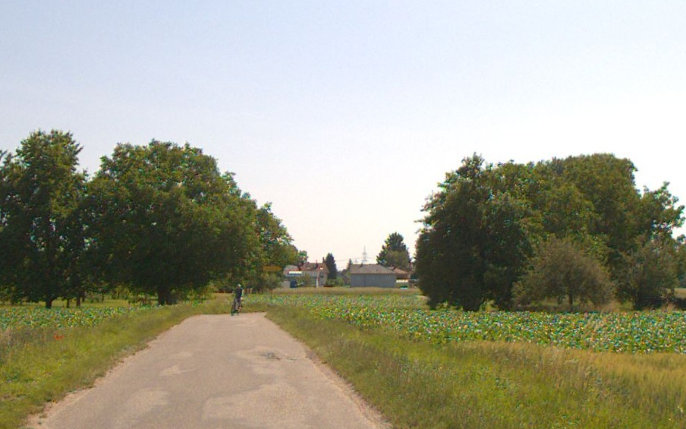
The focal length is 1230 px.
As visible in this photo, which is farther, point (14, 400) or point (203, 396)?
point (203, 396)

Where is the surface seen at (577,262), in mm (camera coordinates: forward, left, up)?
(74000, -14035, -2776)

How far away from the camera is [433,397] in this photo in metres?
12.8

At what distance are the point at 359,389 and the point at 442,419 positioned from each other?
473 cm

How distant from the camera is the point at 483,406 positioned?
1143 cm

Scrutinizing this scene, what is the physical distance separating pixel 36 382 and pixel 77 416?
3277 mm

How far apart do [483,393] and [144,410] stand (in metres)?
4.02

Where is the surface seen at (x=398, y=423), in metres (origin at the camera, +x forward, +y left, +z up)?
(12.45, -0.57, -2.03)

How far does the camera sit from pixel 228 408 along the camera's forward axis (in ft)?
46.4

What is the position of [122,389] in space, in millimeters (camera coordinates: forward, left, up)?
(17318, 3147, -2372)

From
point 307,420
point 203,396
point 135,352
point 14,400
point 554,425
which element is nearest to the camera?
point 554,425

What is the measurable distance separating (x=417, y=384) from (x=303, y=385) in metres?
4.09

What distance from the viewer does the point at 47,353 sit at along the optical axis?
75.7ft

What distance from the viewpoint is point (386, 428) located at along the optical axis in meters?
12.4

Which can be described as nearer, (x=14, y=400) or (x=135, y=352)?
(x=14, y=400)

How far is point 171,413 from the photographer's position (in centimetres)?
1364

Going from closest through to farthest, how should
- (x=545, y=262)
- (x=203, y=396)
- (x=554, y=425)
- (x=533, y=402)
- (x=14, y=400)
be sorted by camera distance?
(x=554, y=425)
(x=533, y=402)
(x=14, y=400)
(x=203, y=396)
(x=545, y=262)

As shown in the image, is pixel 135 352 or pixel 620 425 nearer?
pixel 620 425

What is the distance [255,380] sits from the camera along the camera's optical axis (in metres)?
18.2

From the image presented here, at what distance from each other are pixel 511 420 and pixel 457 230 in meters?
69.5

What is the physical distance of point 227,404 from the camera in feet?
47.9

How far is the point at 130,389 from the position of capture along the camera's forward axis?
1726 cm

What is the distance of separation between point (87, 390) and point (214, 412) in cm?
406
